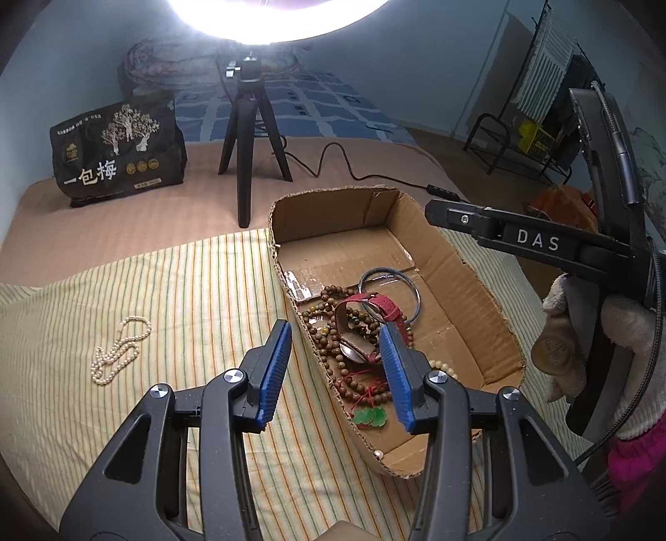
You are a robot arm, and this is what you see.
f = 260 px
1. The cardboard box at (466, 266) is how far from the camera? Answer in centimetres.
24.3
